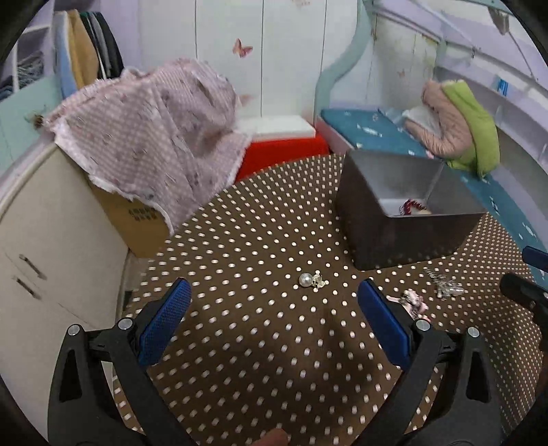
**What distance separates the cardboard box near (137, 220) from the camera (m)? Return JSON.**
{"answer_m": 0.790}

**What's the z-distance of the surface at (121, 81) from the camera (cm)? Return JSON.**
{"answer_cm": 57.3}

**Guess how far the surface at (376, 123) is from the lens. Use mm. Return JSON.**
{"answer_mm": 1194}

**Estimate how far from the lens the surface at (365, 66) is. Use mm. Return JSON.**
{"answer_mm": 1096}

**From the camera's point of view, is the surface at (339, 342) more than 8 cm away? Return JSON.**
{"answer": true}

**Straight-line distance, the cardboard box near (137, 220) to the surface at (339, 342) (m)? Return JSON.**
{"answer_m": 0.933}

